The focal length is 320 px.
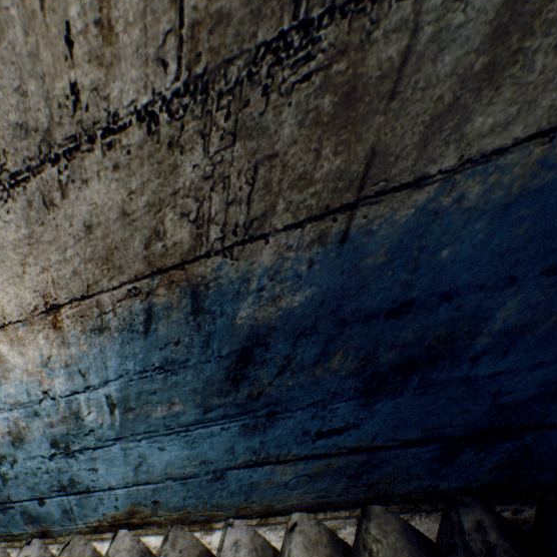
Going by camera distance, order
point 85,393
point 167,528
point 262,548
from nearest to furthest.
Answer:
1. point 85,393
2. point 262,548
3. point 167,528

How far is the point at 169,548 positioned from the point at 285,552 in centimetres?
54

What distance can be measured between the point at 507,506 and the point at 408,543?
1.20 ft

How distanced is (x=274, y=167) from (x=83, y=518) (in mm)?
1871

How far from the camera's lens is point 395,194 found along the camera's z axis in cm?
59

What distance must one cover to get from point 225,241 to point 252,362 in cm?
35

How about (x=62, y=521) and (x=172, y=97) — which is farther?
(x=62, y=521)

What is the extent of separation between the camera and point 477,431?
89cm

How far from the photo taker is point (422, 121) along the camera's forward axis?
0.53 meters

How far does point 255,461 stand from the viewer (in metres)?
1.11

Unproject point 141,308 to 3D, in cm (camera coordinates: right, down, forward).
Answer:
(-33, 7, 81)

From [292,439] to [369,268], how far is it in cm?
66

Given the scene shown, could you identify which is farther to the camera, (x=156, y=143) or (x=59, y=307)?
(x=59, y=307)

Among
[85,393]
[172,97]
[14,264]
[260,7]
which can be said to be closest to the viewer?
[260,7]

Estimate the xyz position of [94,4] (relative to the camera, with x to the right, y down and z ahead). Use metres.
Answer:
(-0.27, -0.40, 0.51)

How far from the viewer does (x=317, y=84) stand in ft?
1.71

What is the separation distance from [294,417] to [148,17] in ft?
3.15

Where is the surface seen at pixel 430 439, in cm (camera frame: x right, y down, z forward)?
(47, 49, 94)

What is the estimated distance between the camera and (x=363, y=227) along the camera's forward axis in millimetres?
630

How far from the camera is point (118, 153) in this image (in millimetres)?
622

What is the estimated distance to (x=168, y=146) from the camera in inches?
23.7

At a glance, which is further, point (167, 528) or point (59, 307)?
point (167, 528)

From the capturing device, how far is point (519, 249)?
61 centimetres
